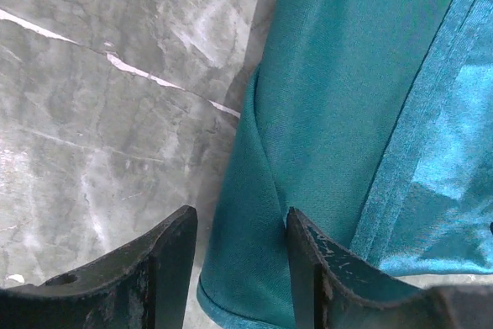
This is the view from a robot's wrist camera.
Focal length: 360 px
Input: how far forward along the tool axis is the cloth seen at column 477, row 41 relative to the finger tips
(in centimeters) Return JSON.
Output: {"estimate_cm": 5.8}
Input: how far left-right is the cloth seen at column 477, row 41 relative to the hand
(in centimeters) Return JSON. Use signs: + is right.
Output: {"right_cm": 9.9}
